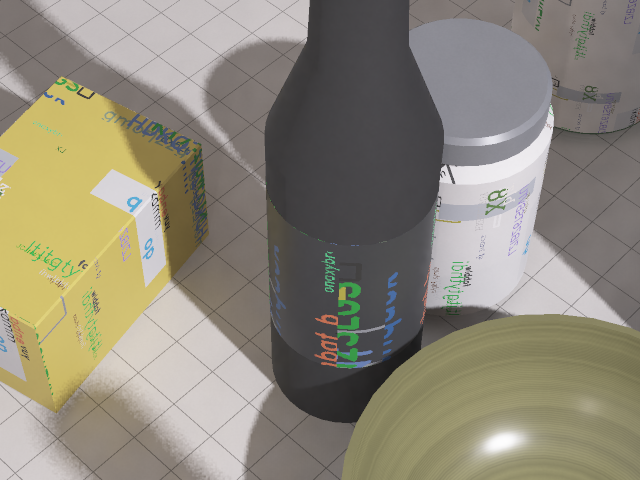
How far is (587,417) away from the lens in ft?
1.84

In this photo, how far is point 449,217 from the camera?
55.3 cm

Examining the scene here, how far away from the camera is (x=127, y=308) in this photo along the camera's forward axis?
59.5 cm

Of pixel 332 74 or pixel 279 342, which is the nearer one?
pixel 332 74

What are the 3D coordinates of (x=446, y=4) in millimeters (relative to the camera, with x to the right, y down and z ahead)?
(63, -117, 726)

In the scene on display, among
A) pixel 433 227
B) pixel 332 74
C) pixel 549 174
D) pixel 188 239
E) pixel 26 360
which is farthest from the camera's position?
pixel 549 174

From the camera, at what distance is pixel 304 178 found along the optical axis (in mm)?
471

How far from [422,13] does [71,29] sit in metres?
0.17

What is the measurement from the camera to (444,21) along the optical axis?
561mm

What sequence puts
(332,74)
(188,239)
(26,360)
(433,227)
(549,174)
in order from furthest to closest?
(549,174) → (188,239) → (26,360) → (433,227) → (332,74)

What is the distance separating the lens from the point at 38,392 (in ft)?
1.89

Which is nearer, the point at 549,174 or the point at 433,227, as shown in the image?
the point at 433,227

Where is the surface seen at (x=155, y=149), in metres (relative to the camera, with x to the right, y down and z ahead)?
(-0.066, -0.036, 0.586)

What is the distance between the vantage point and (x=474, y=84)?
54.1cm

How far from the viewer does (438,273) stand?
1.907 feet

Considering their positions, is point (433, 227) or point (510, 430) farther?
point (510, 430)

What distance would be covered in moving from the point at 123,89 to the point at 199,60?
4.0cm

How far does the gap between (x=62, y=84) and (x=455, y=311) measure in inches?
7.39

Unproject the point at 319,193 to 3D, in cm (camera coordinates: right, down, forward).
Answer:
(0.0, -1.5, 47.1)

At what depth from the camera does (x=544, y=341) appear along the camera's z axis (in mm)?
552

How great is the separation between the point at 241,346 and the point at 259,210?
7.2cm

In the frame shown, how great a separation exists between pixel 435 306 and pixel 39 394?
0.16 meters
